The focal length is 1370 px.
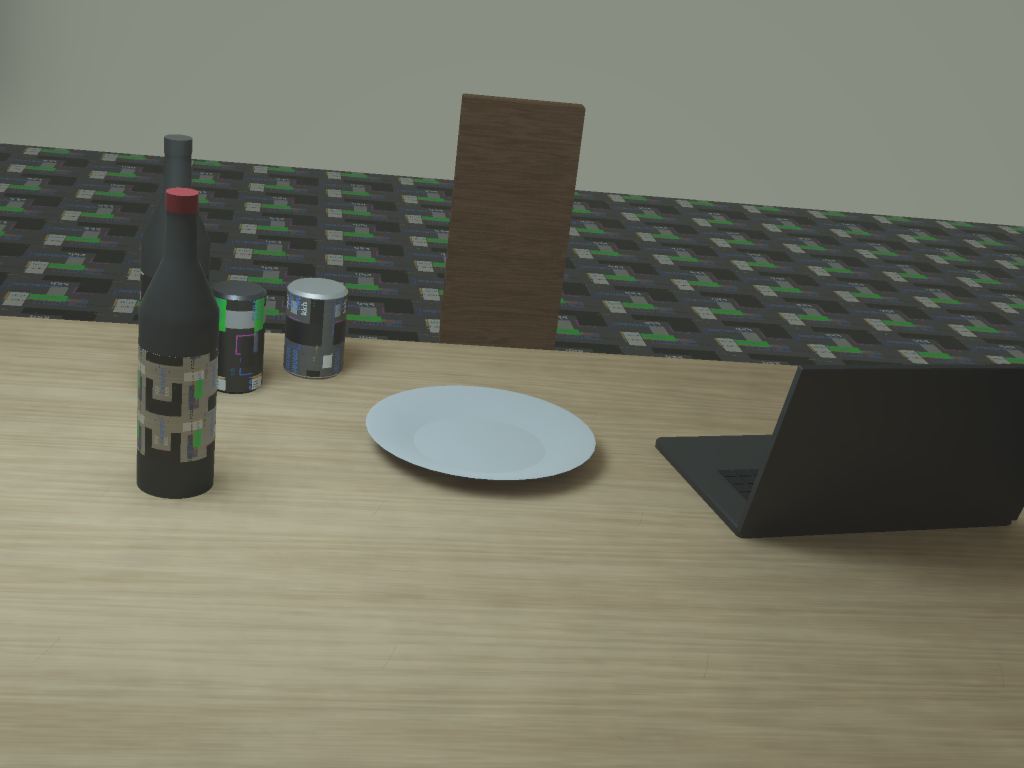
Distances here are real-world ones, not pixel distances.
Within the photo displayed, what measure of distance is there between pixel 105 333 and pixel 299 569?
2.099 ft

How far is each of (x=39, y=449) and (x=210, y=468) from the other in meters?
0.20

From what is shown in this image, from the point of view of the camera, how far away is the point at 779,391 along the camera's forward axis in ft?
6.01

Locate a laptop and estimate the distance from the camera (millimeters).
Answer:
[870, 453], 1382 millimeters

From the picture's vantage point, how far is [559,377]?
1.79 meters

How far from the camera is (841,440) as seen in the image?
4.459 feet

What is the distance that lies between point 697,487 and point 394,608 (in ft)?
1.41

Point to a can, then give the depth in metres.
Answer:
(315, 328), 1.658 metres

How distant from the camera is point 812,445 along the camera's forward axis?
1.35 meters

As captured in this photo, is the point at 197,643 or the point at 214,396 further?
the point at 214,396

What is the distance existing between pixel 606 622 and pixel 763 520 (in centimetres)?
25.7

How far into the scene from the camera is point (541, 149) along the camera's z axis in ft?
10.89

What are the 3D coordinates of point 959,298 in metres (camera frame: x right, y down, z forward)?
(1.723, -0.329, 5.286)

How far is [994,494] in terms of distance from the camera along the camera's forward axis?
147.4 centimetres

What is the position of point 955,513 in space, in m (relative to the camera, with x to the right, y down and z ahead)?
(0.477, 0.139, 1.477)

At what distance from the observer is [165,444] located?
1.33m

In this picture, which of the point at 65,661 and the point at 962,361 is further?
the point at 962,361

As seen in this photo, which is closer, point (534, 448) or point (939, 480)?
point (939, 480)

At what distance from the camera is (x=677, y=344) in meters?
4.41
